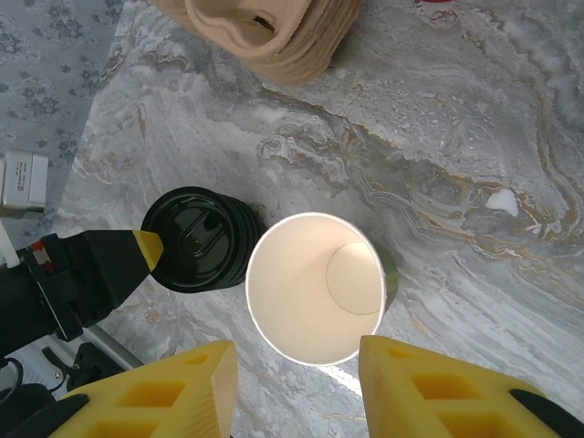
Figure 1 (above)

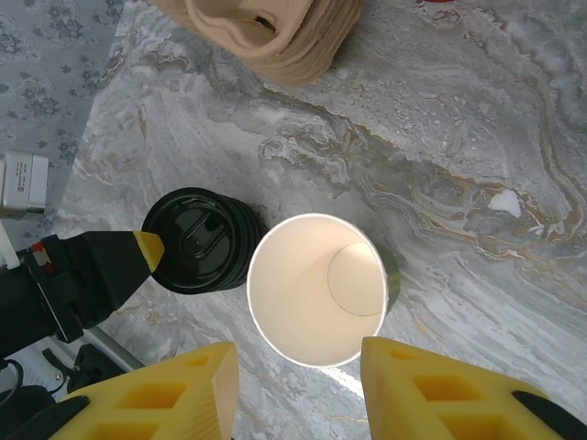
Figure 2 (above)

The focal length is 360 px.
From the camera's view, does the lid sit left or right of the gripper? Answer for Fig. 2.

left

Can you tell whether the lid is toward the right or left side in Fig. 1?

left

